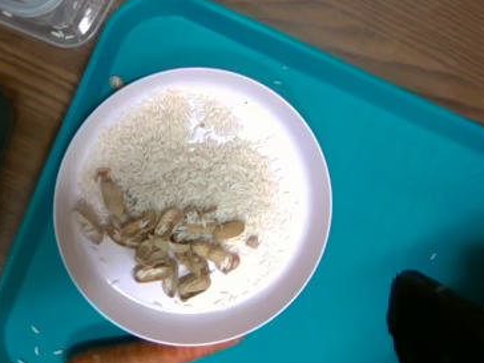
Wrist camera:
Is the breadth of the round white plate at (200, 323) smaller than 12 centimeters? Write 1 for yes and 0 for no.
0

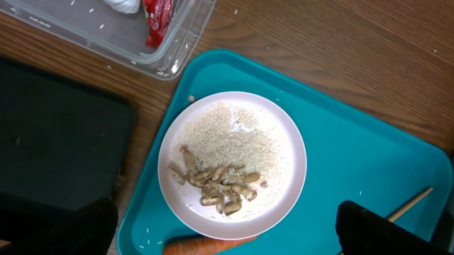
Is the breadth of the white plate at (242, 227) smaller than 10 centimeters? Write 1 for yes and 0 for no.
0

